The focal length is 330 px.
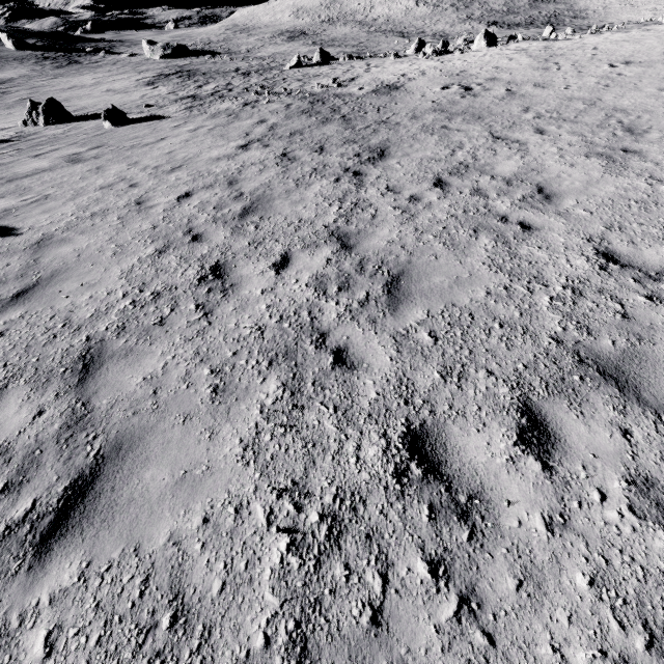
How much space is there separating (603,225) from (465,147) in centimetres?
459

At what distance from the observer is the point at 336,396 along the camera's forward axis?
3492 millimetres

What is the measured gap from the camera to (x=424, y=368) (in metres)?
3.63

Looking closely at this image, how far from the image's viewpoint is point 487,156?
7.98m

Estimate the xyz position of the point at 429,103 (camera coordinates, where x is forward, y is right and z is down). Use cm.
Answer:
(1255, 367, -865)

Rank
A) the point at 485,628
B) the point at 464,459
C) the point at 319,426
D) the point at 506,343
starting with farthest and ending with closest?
the point at 506,343
the point at 319,426
the point at 464,459
the point at 485,628

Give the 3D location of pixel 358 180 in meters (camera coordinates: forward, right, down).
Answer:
(7.66, 0.61, -3.51)

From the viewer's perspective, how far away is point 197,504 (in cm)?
285

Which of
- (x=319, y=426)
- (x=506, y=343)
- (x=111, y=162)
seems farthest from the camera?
(x=111, y=162)

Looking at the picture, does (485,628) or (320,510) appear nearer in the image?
(485,628)

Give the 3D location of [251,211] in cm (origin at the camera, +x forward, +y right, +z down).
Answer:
(691, -167, -252)

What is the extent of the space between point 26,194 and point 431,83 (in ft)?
53.9

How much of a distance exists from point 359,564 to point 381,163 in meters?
8.42

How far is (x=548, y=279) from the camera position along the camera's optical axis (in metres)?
4.53

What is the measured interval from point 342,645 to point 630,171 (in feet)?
29.0

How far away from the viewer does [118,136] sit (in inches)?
539

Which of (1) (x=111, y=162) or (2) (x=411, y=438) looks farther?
(1) (x=111, y=162)

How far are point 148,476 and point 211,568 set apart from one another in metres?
1.04

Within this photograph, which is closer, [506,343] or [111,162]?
[506,343]

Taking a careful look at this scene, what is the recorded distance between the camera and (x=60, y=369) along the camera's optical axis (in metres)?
4.06

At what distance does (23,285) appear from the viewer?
17.9 feet

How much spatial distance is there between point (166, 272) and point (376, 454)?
4.48m

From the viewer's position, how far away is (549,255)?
16.1 ft
